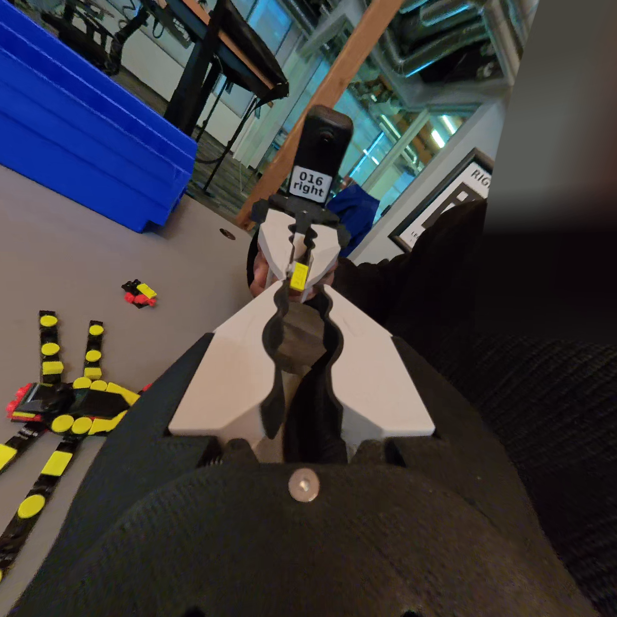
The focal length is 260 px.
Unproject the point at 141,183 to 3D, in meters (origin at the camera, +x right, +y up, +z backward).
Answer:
(-0.185, 0.139, -0.287)

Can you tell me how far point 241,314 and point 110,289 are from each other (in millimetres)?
202

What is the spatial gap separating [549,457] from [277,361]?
25.8 centimetres

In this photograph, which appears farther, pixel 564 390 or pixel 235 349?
pixel 564 390

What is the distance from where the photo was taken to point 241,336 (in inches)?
3.67

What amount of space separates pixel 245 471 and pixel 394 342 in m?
0.062

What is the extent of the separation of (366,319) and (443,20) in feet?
12.265

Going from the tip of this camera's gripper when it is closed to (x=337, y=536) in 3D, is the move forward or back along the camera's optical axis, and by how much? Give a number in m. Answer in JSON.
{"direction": "back", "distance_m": 0.109}

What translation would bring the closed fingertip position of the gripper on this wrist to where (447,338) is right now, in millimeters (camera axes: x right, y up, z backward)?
(129, -42, -89)

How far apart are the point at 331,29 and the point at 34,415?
509.3cm

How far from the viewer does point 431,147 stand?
153.56 inches

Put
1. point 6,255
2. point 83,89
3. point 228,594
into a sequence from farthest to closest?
1. point 83,89
2. point 6,255
3. point 228,594

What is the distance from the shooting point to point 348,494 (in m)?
0.049

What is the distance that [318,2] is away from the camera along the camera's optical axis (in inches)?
155.37

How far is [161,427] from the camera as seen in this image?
0.064 metres

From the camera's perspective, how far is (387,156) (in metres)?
3.722

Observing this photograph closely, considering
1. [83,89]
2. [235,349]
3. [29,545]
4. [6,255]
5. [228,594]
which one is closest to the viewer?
[228,594]

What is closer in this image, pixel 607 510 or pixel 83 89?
pixel 607 510

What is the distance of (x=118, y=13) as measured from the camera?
4.380m

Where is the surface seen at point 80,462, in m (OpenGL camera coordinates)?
(-0.123, -0.084, -0.140)

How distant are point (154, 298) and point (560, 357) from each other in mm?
335

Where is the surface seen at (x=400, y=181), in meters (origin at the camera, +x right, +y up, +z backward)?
(1.467, 2.032, -4.139)

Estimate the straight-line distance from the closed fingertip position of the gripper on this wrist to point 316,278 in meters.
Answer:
0.016

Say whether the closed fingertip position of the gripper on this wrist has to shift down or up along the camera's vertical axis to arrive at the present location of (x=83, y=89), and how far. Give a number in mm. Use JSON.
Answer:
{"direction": "up", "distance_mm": 298}

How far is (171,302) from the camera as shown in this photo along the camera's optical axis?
0.274 meters

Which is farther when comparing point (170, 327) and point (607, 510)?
point (170, 327)

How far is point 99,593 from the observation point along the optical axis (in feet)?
0.125
